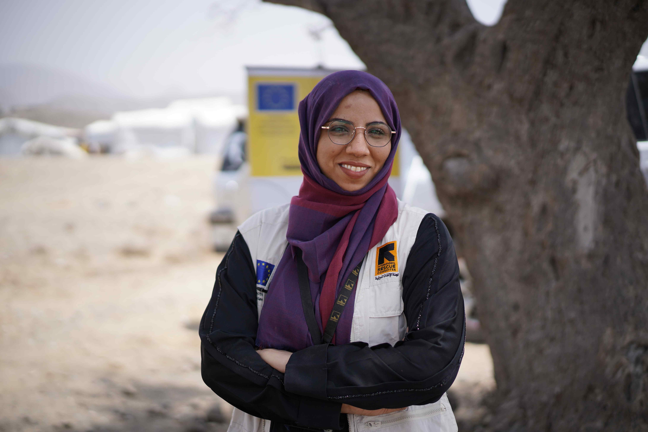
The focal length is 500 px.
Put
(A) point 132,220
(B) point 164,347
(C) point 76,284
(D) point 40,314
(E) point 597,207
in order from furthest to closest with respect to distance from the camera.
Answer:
(A) point 132,220 → (C) point 76,284 → (D) point 40,314 → (B) point 164,347 → (E) point 597,207

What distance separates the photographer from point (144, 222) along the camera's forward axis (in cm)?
1124

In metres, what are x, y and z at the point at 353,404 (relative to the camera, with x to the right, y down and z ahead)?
(0.08, 0.49, 1.28)

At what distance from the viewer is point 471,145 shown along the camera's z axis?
2.82 metres

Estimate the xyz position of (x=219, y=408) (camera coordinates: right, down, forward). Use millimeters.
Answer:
(-703, 1299, 3346)

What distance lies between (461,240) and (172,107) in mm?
26187

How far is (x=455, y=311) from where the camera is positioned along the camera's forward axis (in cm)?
136

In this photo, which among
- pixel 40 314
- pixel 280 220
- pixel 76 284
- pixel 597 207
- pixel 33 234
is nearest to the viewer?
pixel 280 220

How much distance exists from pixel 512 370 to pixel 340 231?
177 cm

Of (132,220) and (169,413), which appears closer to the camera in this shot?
(169,413)

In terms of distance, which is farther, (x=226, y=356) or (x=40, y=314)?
(x=40, y=314)

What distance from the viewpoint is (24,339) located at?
4949 mm

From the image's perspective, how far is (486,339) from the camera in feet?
9.70

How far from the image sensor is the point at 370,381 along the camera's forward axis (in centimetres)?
128

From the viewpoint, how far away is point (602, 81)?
2598 mm

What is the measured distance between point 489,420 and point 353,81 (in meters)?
2.20

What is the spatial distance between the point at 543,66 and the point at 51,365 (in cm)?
425

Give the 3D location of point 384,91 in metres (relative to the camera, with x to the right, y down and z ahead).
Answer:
(0.18, -0.37, 1.47)

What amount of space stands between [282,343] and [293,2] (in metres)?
2.76

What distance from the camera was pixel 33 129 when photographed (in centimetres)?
1927

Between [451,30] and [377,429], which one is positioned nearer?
[377,429]

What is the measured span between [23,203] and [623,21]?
12.1 meters

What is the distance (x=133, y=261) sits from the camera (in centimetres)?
945
